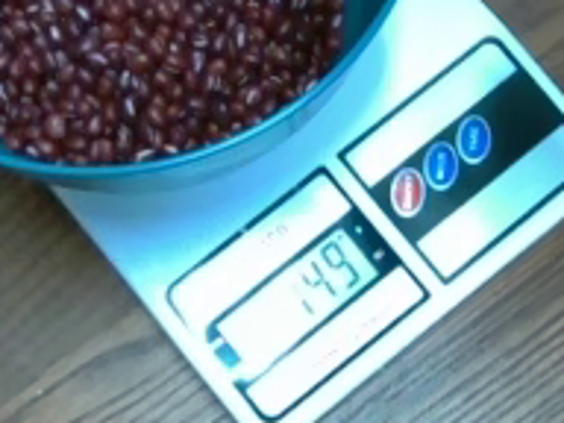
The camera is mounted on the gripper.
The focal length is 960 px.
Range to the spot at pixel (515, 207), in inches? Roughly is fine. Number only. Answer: 12
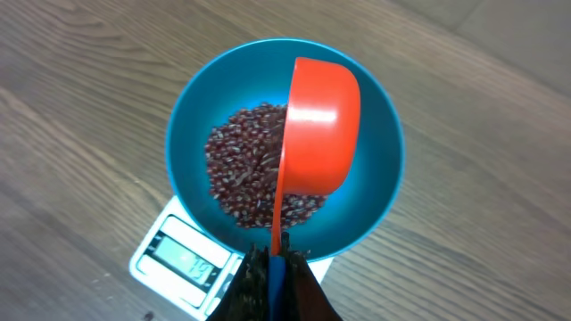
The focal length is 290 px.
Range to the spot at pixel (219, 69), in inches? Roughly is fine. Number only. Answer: 9
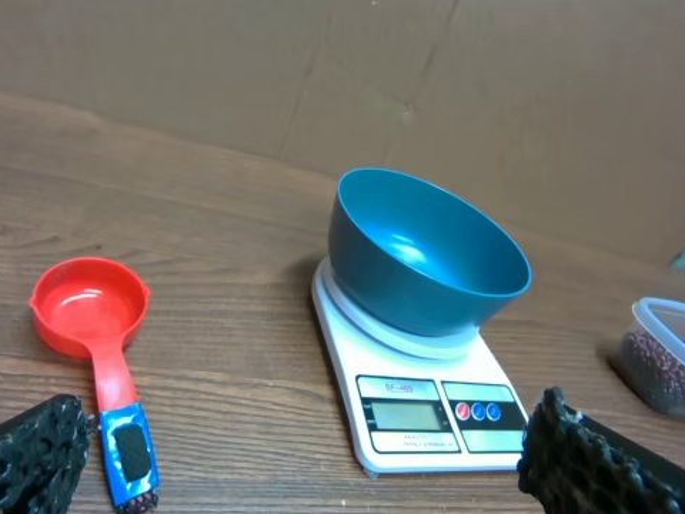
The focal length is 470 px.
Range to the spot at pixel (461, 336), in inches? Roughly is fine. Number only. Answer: 15
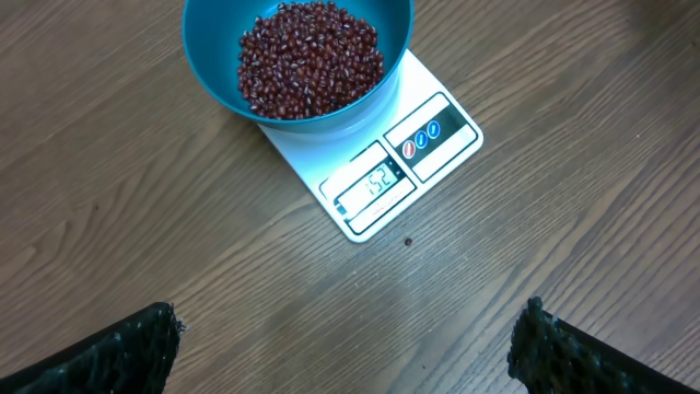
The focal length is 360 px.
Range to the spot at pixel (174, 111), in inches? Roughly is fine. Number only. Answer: 14
